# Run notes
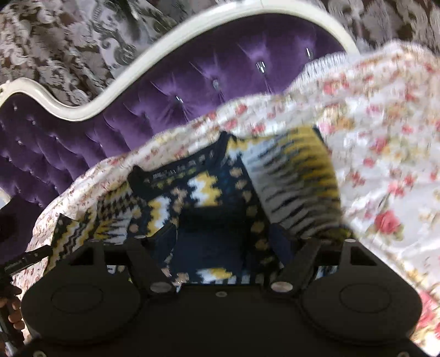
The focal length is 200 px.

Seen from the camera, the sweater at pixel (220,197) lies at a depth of 7.7 inches.
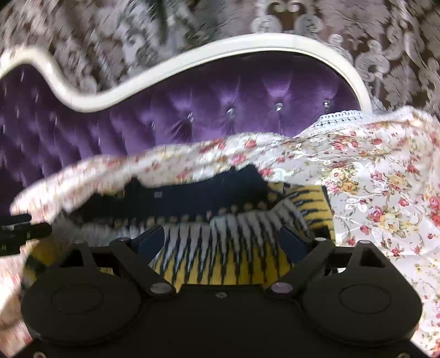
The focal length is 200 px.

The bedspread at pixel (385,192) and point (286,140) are 8.0 inches apart.
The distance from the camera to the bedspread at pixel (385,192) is 7.8 inches.
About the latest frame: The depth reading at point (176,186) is 11.8 inches.
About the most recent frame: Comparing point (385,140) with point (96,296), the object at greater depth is point (385,140).
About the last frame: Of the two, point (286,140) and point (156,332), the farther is point (286,140).
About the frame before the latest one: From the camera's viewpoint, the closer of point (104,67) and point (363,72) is point (363,72).
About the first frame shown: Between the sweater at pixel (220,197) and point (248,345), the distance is 6.3 inches.
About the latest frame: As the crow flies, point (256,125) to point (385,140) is 9.9 inches.
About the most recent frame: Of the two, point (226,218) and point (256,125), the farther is point (256,125).
